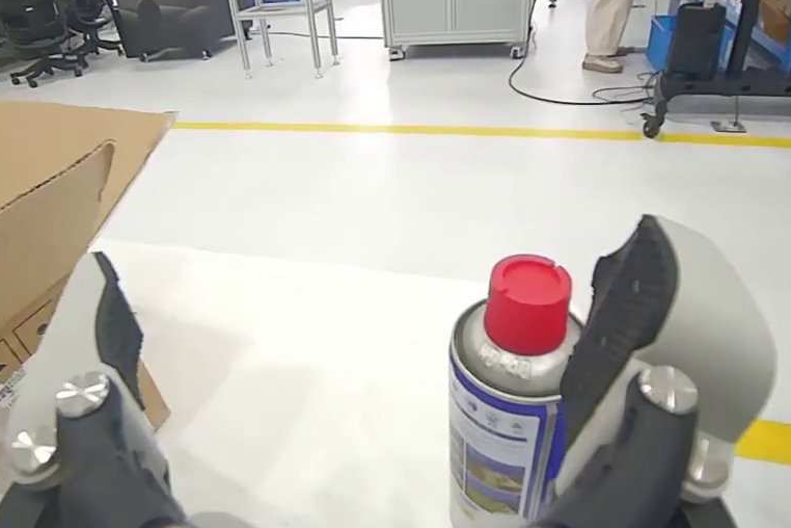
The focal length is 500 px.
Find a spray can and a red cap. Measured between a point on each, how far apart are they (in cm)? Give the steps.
Spray can: pixel (511, 346), depth ≈ 20.4 cm
Red cap: pixel (529, 289), depth ≈ 19.6 cm
Offset in the image plane ≈ 2.5 cm
Depth offset = 20.4 - 19.6 = 0.8 cm
Distance = sqrt(offset in the image plane^2 + depth offset^2) = sqrt(2.5^2 + 0.8^2) = 2.6 cm
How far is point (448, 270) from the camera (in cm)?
152.9
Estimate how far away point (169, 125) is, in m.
0.348
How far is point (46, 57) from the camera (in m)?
4.180
